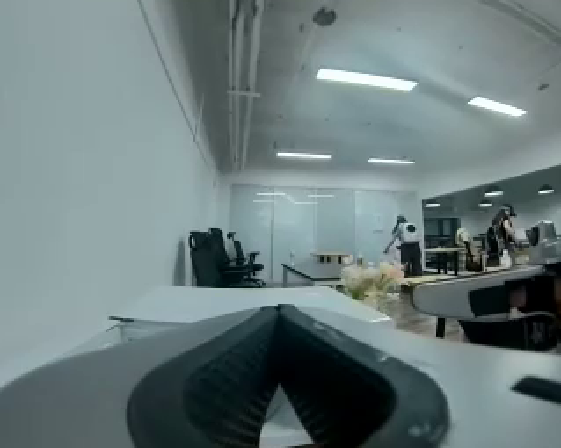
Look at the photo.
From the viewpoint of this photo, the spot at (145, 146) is 125.0 centimetres away.
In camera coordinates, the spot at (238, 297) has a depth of 58.2 centimetres.
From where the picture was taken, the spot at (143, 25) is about 92.8 centimetres away.
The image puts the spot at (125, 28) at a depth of 77.5 centimetres.
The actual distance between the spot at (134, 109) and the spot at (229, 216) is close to 394.0 centimetres.
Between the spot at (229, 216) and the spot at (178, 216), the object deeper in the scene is the spot at (229, 216).
